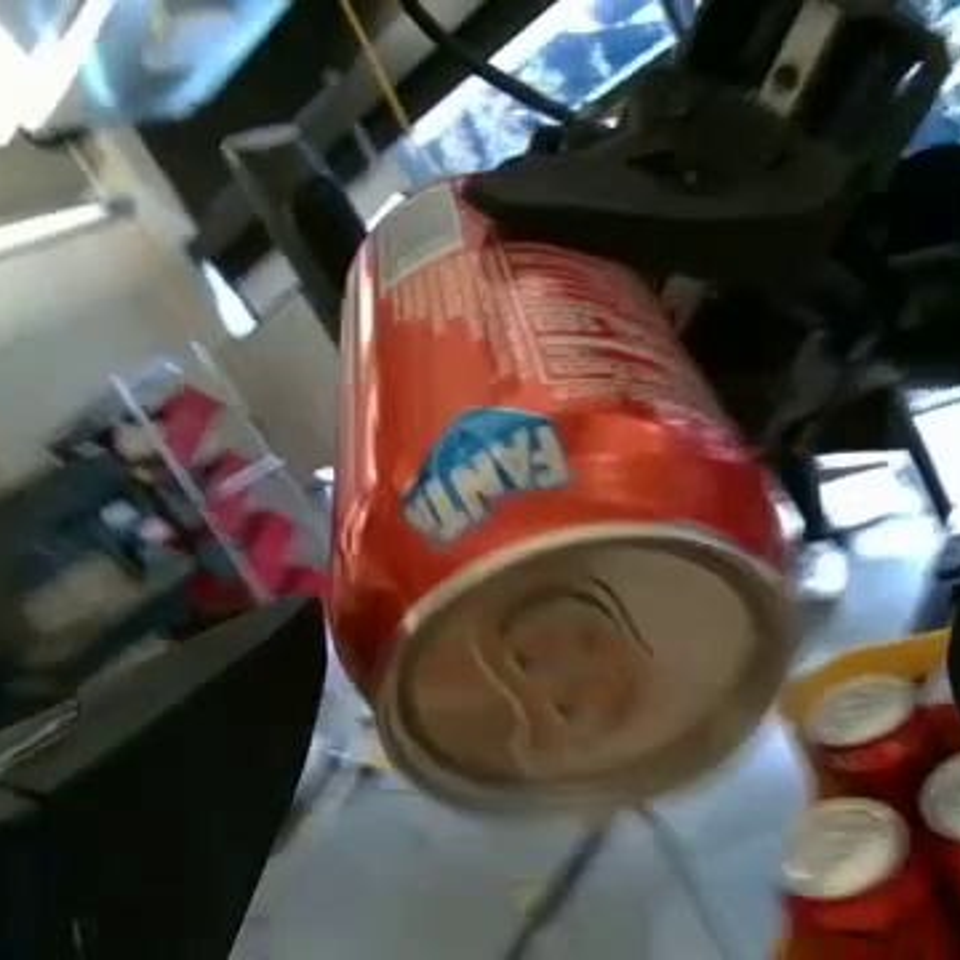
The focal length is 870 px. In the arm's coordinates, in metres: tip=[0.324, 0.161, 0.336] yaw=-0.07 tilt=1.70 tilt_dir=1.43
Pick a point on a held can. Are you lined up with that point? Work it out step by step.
Held can: at (540, 494)
Going straight down, the gripper lands at: (612, 639)
Error right in the image ≈ 0.001 m
Error up in the image ≈ -0.004 m
Image right, in the arm's axes = (cos(yaw), sin(yaw)) = (cos(-0.07), sin(-0.07)) = (0.998, -0.070)
Image up, in the arm's axes = (-sin(yaw), cos(yaw)) = (0.070, 0.998)
Move = error right * image right + error up * image up = 0.001 * (0.998, -0.070) + (-0.004) * (0.070, 0.998) = (0.001, -0.004) m
Goal = tip + move = (0.324, 0.161) + (0.001, -0.004) = (0.325, 0.157) m
Distance to move = sqrt(0.001^2 + (-0.004)^2) = 0.004 m
Lined up (within 0.02 m)? 0.004 < 0.02, so yes
